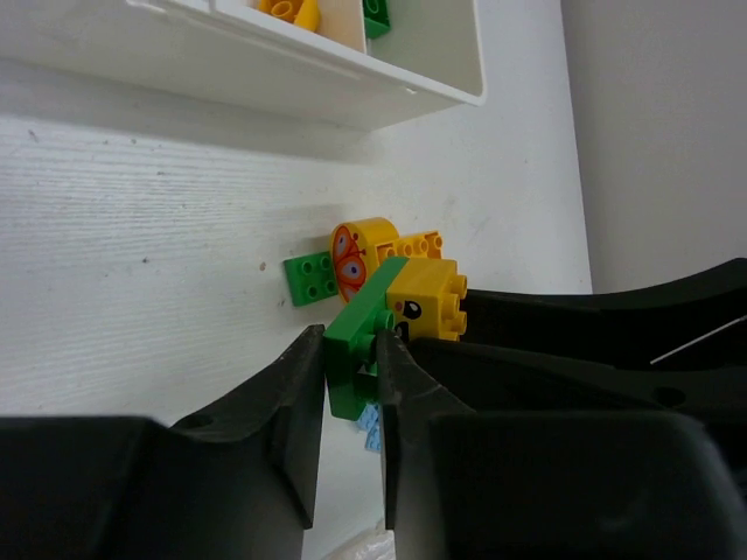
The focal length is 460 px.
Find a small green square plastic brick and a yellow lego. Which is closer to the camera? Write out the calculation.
Small green square plastic brick: at (309, 273), depth ≈ 29.5 cm
Yellow lego: at (426, 292), depth ≈ 15.8 cm
Comparison: 15.8 < 29.5
Closer: yellow lego
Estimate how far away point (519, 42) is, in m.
0.56
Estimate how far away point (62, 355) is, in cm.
20.8
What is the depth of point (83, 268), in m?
0.22
